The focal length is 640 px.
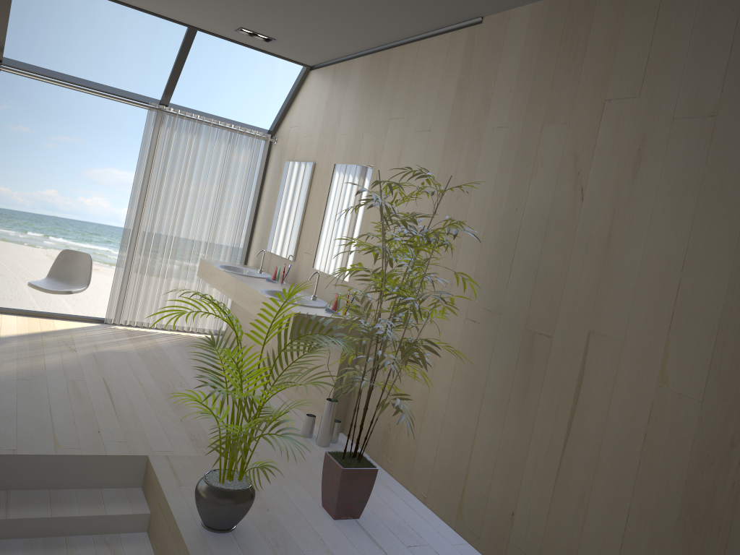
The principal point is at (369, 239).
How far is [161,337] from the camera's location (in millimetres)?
5946

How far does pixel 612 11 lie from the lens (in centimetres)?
292

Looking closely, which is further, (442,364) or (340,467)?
(442,364)

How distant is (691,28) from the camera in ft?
8.36

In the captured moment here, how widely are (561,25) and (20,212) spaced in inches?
571

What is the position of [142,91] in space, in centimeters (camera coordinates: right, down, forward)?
(-546, -355, 1538)

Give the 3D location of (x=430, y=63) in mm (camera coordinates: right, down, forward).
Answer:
(396, -1153, 4193)

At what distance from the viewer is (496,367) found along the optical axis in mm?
3170

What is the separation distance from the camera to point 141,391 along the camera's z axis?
170 inches

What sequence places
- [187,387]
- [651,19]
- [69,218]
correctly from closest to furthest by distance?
[651,19]
[187,387]
[69,218]

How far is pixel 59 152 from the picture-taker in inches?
583

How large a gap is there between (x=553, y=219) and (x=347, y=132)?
2.43 m

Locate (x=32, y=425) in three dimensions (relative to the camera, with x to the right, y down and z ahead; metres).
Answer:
(-1.79, 0.99, 3.40)

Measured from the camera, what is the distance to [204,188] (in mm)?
6158

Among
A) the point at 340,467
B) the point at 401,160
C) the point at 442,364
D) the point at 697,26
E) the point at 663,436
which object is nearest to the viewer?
the point at 663,436

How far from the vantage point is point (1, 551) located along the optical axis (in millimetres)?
2709

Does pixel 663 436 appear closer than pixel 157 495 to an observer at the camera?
Yes

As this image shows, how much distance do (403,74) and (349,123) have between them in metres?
0.76

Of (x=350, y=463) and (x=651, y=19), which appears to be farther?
(x=350, y=463)

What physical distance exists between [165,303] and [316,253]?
1833 millimetres

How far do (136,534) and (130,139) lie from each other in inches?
540

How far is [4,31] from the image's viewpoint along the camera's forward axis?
5.15m

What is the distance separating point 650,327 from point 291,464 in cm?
213
